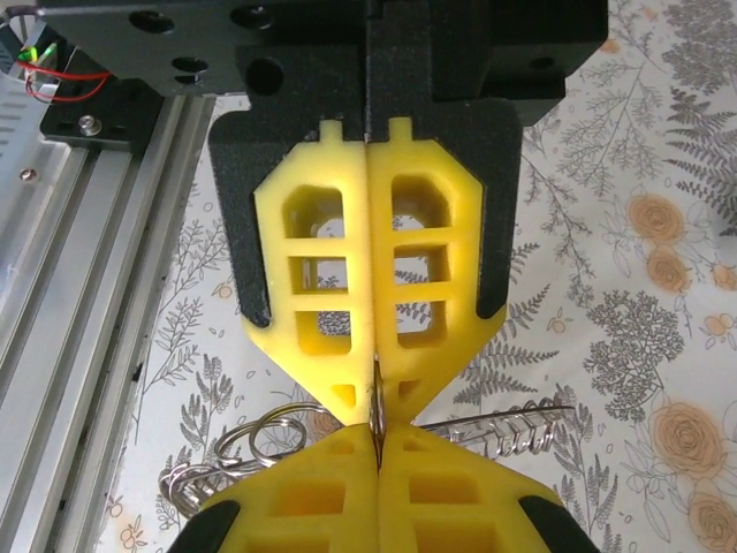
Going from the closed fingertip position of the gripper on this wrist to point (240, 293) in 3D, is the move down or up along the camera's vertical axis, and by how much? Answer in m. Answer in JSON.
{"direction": "up", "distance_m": 0.032}

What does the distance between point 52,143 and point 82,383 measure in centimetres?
17.2

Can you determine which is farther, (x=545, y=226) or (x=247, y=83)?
(x=545, y=226)

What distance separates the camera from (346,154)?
7.6cm

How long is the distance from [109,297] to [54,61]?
201 millimetres

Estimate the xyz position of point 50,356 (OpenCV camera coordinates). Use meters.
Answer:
(-0.180, 0.045, 0.248)

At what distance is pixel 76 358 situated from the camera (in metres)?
0.250

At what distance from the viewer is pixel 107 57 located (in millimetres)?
80

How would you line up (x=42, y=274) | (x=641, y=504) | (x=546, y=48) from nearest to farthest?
1. (x=546, y=48)
2. (x=641, y=504)
3. (x=42, y=274)

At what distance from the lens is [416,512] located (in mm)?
60

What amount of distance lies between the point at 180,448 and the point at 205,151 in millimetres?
193

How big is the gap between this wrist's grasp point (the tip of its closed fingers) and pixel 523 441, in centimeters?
17.5

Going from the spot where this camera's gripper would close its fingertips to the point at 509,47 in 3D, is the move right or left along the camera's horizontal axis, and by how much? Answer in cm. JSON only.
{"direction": "right", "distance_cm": 2.8}

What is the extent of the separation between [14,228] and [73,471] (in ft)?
0.507

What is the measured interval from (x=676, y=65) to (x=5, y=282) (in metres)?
0.524

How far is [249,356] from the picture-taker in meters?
0.255

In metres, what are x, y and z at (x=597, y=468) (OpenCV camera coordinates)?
(0.122, 0.104, 0.241)

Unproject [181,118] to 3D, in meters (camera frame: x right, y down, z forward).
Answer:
(-0.139, -0.115, 0.326)

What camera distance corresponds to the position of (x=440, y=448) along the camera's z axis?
0.255 feet

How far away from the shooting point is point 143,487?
8.81 inches

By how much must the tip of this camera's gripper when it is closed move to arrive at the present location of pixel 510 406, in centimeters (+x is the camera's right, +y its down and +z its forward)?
(7.7, 3.7, 15.9)

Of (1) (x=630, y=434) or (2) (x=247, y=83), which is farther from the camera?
(1) (x=630, y=434)

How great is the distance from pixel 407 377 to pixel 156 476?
19.5 cm

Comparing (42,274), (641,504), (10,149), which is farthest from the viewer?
(10,149)

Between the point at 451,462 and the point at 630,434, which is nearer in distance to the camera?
the point at 451,462

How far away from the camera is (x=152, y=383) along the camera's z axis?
245 mm

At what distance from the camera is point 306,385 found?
9.2cm
